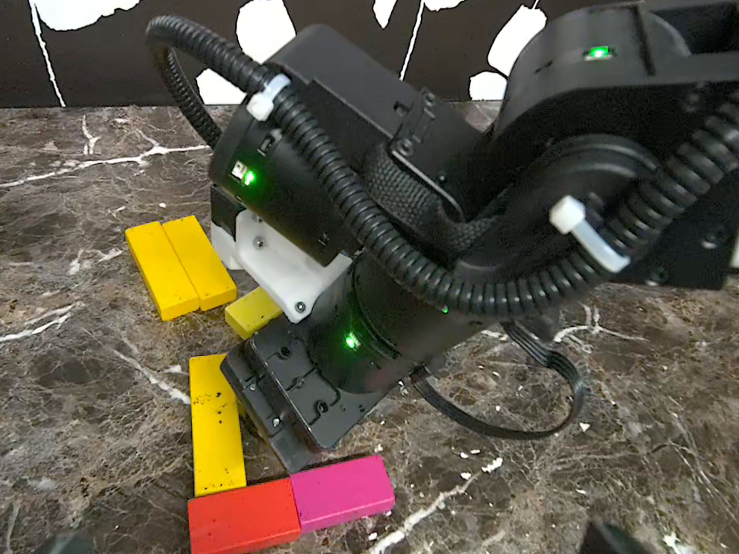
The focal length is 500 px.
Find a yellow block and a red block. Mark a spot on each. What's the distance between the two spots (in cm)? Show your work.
Yellow block: at (219, 471), depth ~ 29.8 cm
Red block: at (239, 521), depth ~ 28.0 cm
Offset across the image ~ 2.5 cm
Depth offset = 29.8 - 28.0 = 1.8 cm
Total distance = sqrt(offset across the image**2 + depth offset**2) = sqrt(2.5**2 + 1.8**2) = 3.1 cm
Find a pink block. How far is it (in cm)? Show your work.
Pixel: (343, 493)
Edge pixels: (296, 504), (390, 480)
Size in the image = sqrt((390 - 296)**2 + (504 - 480)**2) = 97 px
Real size ~ 5.9 cm
Depth = focal length * real size / size in the image = 500 * 5.9 / 97 = 30.4 cm
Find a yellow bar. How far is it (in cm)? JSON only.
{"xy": [174, 294], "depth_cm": 38.3}
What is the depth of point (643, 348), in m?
0.436
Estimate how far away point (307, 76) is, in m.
0.163
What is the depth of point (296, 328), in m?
0.262
